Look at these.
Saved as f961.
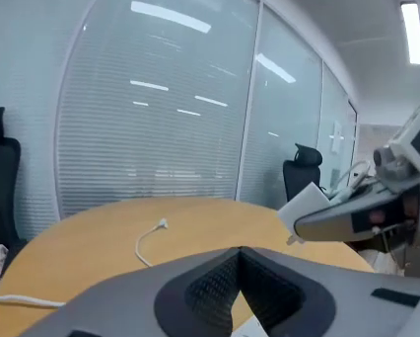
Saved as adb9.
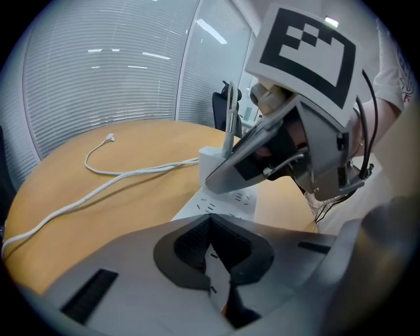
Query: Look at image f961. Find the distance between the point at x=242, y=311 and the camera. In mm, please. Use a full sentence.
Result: Looking through the camera, the point at x=242, y=311 is about 182 millimetres away.
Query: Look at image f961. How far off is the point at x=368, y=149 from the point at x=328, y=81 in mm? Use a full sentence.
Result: The vector from the point at x=328, y=81 to the point at x=368, y=149 has a length of 2083 millimetres.
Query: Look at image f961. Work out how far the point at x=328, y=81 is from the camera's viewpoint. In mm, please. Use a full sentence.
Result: Along the camera's viewing axis, the point at x=328, y=81 is 1425 millimetres out.
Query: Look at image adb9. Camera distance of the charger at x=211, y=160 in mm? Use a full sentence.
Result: Measured from the camera, the charger at x=211, y=160 is 124 millimetres away.
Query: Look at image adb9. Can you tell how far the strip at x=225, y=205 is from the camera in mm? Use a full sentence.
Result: Measured from the camera, the strip at x=225, y=205 is 139 millimetres away.
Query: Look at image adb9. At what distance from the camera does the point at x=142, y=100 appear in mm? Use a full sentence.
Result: Measured from the camera, the point at x=142, y=100 is 528 millimetres away.
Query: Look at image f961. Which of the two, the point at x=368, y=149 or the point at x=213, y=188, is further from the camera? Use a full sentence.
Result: Comparing the point at x=213, y=188 and the point at x=368, y=149, the more distant object is the point at x=368, y=149.
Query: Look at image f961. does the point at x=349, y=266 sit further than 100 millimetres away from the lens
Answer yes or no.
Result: Yes.
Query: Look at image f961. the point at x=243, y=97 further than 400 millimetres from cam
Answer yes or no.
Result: Yes.
